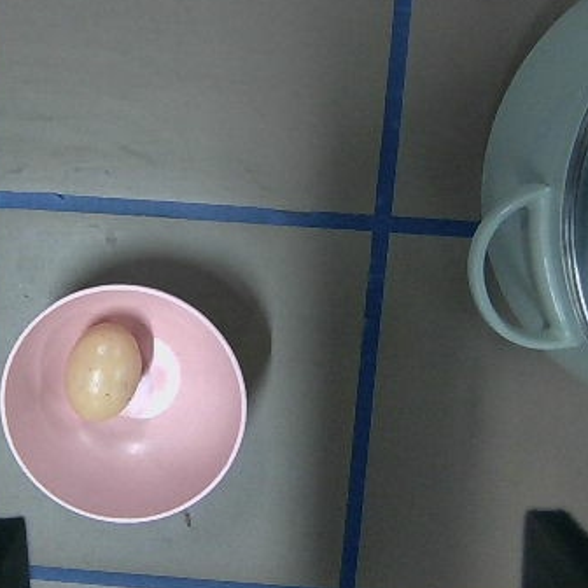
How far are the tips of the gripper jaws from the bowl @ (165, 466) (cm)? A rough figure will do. 32
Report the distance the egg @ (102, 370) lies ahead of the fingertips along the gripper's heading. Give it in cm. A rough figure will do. 29
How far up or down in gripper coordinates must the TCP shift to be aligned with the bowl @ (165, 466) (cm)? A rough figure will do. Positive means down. 11
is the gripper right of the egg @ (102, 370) Yes
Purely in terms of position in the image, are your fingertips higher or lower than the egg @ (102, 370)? Lower
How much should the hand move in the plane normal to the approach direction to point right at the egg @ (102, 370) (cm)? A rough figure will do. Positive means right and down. -7, 4
